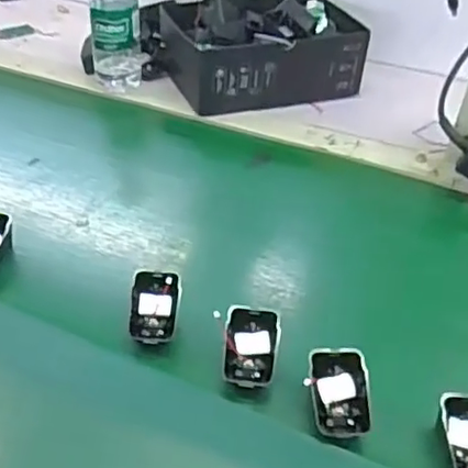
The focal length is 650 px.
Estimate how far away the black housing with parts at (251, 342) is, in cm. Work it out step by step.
Edge pixels: (251, 307), (251, 389)
Actual span ~ 7.0 cm
Span in the image = 389 - 307 = 82 px
Depth = focal length * actual span / span in the image = 650 * 7.0 / 82 = 55.5 cm
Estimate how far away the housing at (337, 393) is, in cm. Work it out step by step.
Edge pixels: (338, 348), (338, 439)
Actual span ~ 7.3 cm
Span in the image = 439 - 348 = 91 px
Depth = focal length * actual span / span in the image = 650 * 7.3 / 91 = 52.1 cm
